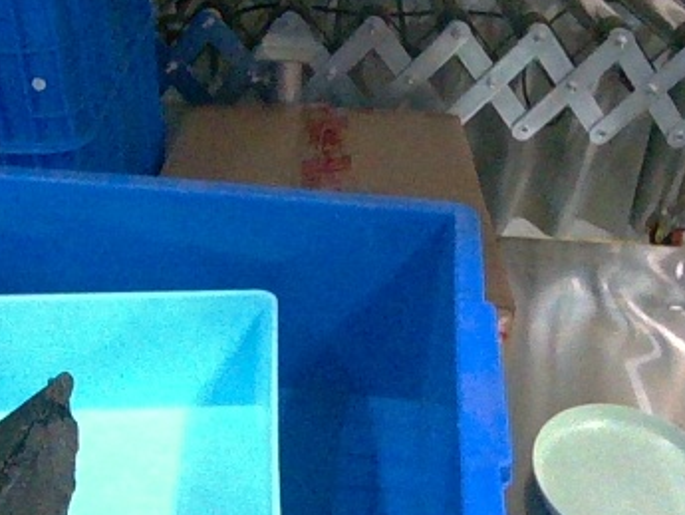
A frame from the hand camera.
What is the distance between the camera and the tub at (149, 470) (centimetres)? 54.5
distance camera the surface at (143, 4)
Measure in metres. 0.897
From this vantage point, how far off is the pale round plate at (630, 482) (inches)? 32.0
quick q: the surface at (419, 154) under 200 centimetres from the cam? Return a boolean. true
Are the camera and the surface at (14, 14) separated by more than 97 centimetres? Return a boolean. false
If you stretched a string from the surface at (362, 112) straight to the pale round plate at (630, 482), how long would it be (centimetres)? 57.0
